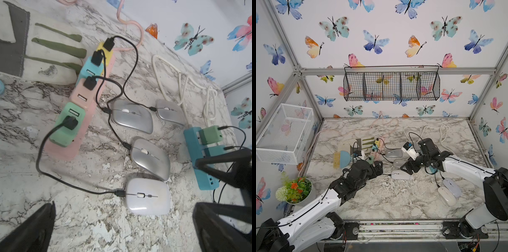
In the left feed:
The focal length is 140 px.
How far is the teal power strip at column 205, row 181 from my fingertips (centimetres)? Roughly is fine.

Looks like 36 centimetres.

